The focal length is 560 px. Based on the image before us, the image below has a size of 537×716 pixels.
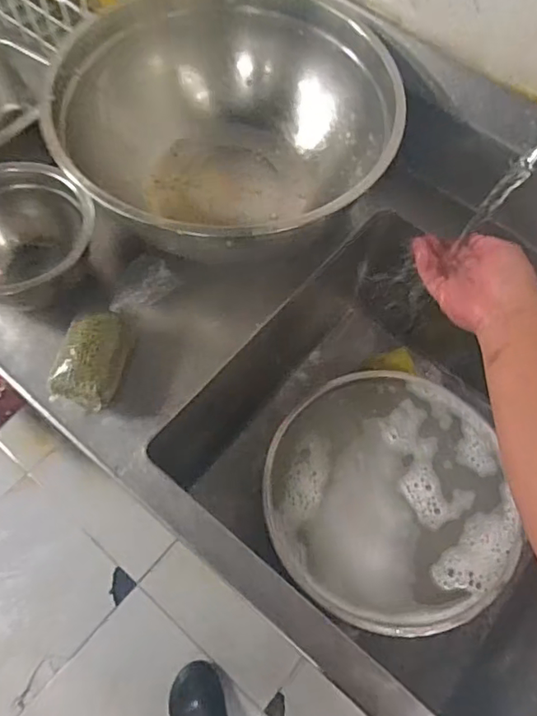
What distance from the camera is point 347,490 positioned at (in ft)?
2.269

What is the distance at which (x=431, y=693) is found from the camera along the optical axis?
65.8 cm

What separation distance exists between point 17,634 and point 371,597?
0.922 meters

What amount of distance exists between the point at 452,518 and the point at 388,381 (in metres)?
0.192

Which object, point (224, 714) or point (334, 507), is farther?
point (224, 714)

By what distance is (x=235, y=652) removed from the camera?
3.938 feet

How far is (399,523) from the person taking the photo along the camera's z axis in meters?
0.676

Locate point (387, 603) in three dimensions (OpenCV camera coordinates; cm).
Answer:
(13.6, 28.0, 63.3)

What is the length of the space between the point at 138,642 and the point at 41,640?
0.207 metres

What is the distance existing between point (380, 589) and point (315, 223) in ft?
1.609

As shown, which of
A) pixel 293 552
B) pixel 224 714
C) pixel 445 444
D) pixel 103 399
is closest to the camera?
pixel 103 399

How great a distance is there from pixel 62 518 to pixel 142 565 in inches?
8.79

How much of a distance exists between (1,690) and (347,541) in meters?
0.922

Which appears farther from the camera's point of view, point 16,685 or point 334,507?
point 16,685

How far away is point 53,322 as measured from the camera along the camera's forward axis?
666 millimetres

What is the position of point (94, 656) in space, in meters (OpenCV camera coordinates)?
(-0.371, 0.637, 1.187)

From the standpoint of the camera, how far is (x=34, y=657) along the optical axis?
1.176 m

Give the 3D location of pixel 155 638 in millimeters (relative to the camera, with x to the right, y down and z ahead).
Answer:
(-246, 610, 1210)

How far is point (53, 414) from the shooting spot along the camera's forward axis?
58.7 centimetres

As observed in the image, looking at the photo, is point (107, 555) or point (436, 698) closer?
point (436, 698)

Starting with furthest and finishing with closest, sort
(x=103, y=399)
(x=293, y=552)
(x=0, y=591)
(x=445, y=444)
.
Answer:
(x=0, y=591), (x=445, y=444), (x=293, y=552), (x=103, y=399)

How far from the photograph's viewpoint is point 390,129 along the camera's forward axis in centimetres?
82.5

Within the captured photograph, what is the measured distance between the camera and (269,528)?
0.660 meters
